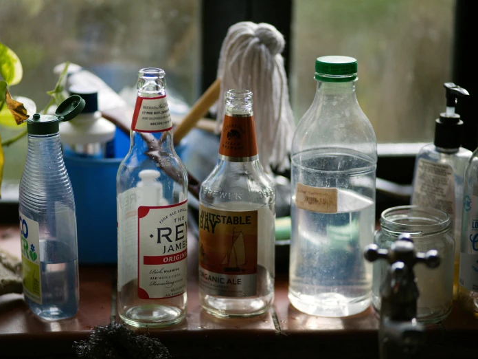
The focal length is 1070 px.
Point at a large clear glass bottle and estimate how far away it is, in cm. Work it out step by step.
Pixel: (332, 197)
Edge pixels: (329, 314), (338, 56)
Size in the image = √((338 − 329)² + (314 − 56)²) = 258 px
True size ≈ 25.5 cm
Distance = focal length × true size ÷ size in the image = 1070 × 25.5 ÷ 258 = 105.8 cm
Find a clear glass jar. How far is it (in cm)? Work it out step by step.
Pixel: (423, 240)
Edge pixels: (408, 205), (437, 321)
Size in the image = √((437 − 408)² + (321 − 205)²) = 120 px
True size ≈ 11.6 cm
Distance = focal length × true size ÷ size in the image = 1070 × 11.6 ÷ 120 = 103.4 cm
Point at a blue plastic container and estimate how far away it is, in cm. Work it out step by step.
Pixel: (96, 204)
Edge pixels: (96, 263), (121, 133)
Size in the image = √((121 − 96)² + (263 − 133)²) = 132 px
True size ≈ 14.1 cm
Distance = focal length × true size ÷ size in the image = 1070 × 14.1 ÷ 132 = 114.3 cm
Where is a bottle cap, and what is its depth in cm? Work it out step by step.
Pixel: (450, 120)
Edge pixels: (446, 148), (454, 84)
Size in the image = √((454 − 446)² + (148 − 84)²) = 64 px
True size ≈ 6.5 cm
Distance = focal length × true size ÷ size in the image = 1070 × 6.5 ÷ 64 = 108.7 cm
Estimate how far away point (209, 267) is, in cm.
103.8
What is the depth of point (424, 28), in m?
1.307
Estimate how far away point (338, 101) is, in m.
1.037
